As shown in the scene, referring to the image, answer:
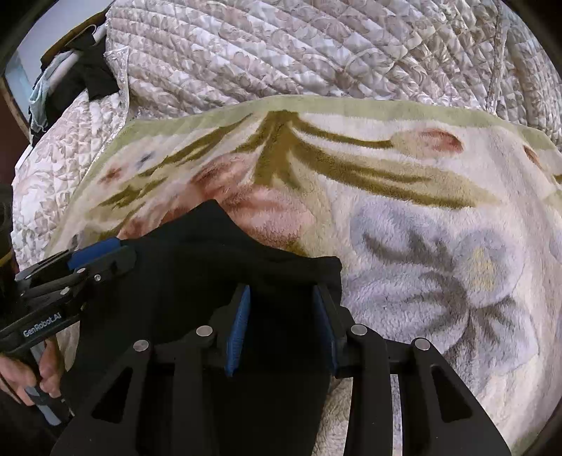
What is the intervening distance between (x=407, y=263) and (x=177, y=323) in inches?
6.07

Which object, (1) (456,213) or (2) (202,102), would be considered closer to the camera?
(1) (456,213)

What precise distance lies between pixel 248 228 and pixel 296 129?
0.469ft

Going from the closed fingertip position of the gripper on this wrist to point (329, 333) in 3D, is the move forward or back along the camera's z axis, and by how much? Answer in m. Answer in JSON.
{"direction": "back", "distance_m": 0.052}

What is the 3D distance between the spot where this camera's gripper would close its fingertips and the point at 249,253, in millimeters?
32

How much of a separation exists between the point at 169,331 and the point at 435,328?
0.166 m

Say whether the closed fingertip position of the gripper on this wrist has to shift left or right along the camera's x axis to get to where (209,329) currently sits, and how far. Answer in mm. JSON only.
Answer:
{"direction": "left", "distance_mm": 28}

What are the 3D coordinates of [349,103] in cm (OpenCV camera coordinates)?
(10.0, -18.8, 25.4)

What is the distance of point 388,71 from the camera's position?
0.760 feet

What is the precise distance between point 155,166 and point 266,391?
12.11 inches

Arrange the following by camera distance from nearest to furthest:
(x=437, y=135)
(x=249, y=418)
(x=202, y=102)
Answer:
(x=249, y=418), (x=437, y=135), (x=202, y=102)

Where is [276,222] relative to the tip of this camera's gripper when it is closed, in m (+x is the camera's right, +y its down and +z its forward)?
(-0.003, -0.046, 0.036)

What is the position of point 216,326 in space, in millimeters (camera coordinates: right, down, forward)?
(-25, 37, 79)

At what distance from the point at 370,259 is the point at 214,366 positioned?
4.39 inches

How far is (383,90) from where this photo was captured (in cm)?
26.5

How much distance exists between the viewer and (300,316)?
11.3 cm

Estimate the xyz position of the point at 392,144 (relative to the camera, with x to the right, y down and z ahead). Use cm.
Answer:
(12.1, -9.7, 19.4)

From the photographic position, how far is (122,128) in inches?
13.88

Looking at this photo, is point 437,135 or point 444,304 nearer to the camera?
point 444,304

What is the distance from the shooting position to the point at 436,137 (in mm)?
181

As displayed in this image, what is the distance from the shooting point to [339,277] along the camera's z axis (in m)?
0.124

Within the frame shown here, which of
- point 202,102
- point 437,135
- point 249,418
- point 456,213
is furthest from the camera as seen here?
point 202,102

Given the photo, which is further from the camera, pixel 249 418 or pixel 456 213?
pixel 456 213

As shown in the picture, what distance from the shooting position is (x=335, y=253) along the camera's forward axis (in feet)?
0.466

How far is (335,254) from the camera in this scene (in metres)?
0.141

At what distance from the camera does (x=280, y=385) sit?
3.80 inches

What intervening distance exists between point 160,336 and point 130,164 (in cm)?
31.2
